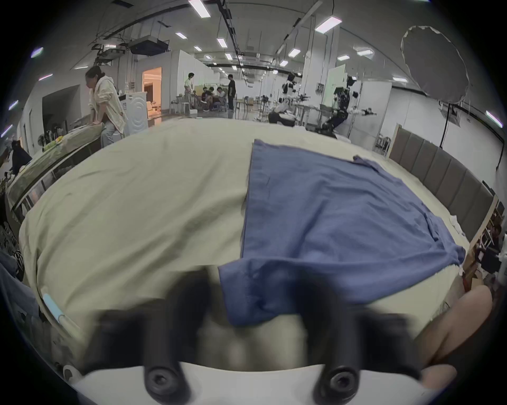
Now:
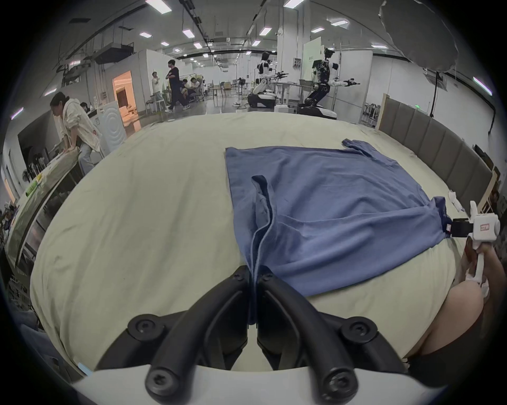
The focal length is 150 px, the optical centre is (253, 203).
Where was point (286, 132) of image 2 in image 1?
[306, 141]
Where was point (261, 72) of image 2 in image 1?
[284, 92]
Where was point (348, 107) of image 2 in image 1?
[363, 136]
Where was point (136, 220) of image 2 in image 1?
[168, 170]
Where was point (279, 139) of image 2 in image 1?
[299, 144]
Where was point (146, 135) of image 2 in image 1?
[175, 123]
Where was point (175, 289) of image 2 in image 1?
[203, 218]
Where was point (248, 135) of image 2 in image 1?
[272, 137]
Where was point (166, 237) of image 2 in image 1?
[200, 183]
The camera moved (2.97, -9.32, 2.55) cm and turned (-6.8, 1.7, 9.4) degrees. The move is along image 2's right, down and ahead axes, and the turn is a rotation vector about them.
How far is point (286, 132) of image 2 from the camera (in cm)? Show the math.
Same point in image 1: (306, 141)
Lens distortion: too large to triangulate
Estimated depth ≈ 53.6 cm
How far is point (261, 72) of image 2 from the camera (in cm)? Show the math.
Same point in image 1: (284, 92)
Lens distortion: too large to triangulate
Estimated depth ≈ 280.3 cm
